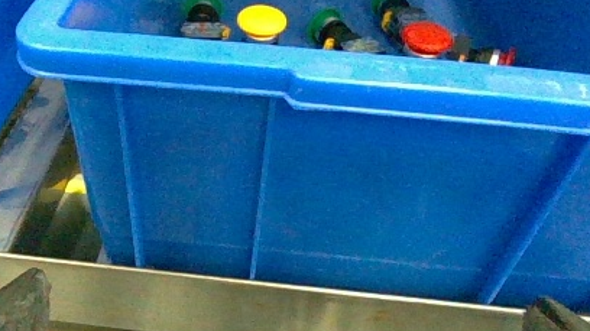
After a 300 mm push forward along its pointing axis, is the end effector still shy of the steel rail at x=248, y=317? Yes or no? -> no
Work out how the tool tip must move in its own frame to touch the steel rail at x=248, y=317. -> 2 mm right, 157 mm down and 157 mm forward
